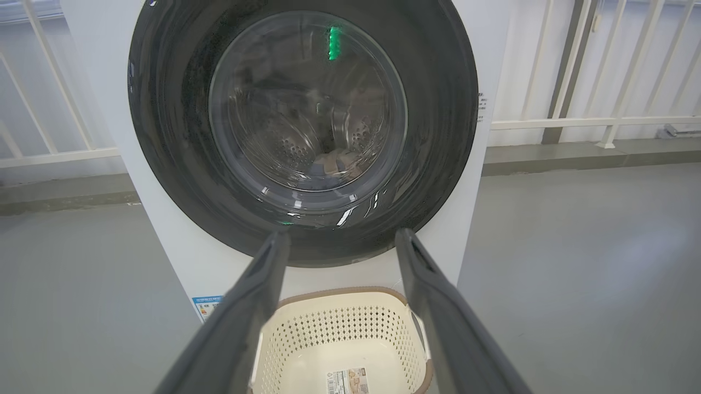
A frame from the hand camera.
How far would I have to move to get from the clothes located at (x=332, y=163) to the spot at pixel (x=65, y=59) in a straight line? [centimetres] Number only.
103.1

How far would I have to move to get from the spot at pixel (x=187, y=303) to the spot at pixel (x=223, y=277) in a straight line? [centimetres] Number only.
25.6

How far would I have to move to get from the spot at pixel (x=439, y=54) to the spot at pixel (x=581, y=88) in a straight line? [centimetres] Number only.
139.6

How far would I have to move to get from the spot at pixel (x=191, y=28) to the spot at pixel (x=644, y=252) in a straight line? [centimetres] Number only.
118.5

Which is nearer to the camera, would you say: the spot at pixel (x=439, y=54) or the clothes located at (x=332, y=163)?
spot at pixel (x=439, y=54)

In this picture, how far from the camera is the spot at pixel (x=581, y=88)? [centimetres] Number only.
123.7

